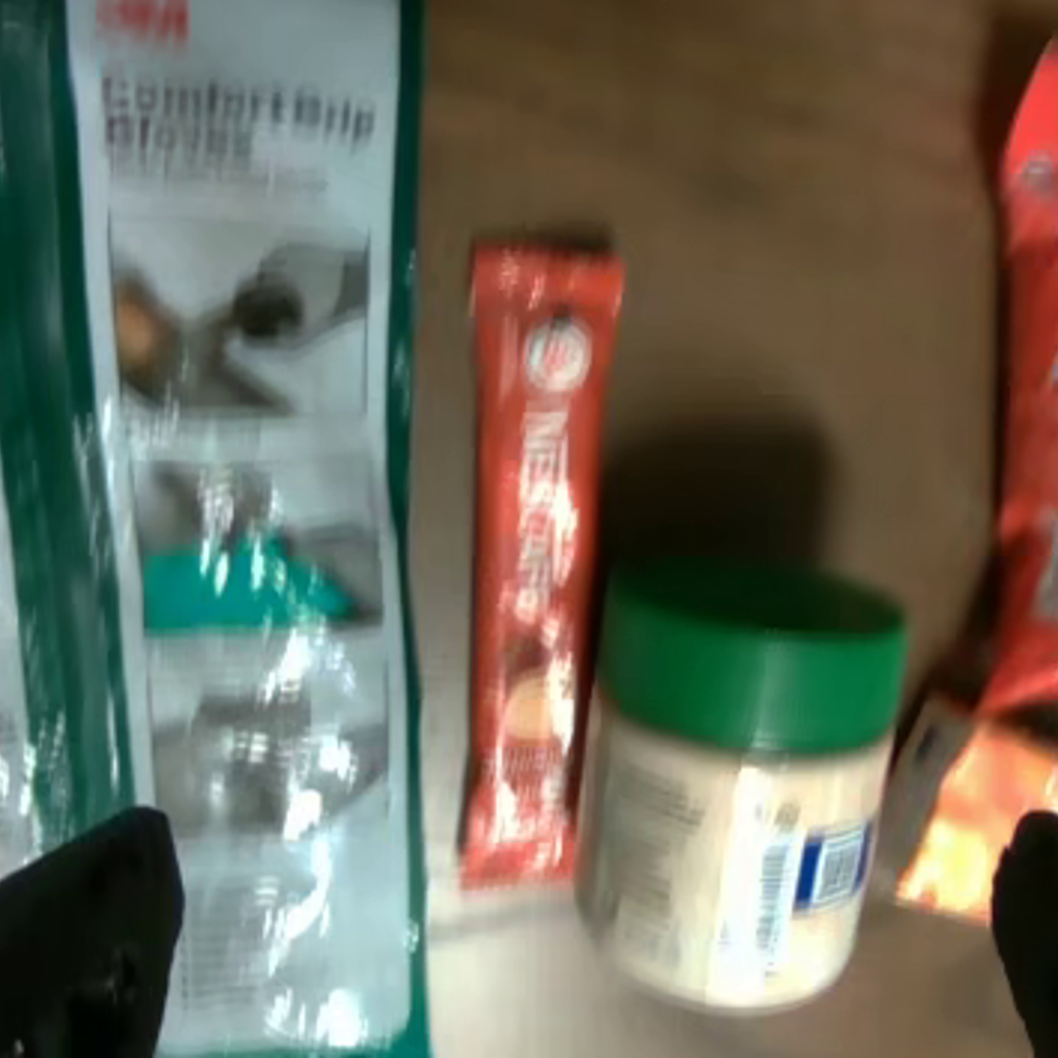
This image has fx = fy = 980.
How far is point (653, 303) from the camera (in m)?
0.226
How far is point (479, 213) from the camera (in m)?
0.212
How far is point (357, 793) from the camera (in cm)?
22.4
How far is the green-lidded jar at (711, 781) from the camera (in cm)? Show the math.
Real size ≈ 5.9 cm
Opposite edges: (589, 764), (876, 805)
Size in the image = √((876 - 589)² + (805 - 764)²) = 290 px
Distance from the camera = focal length · real size / size in the image = 980 · 5.9 / 290 = 19.9 cm
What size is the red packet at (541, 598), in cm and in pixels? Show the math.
Real size ≈ 15.6 cm
Opposite edges: (537, 881), (547, 250)
Size in the image = √((547 - 537)² + (881 - 250)²) = 631 px
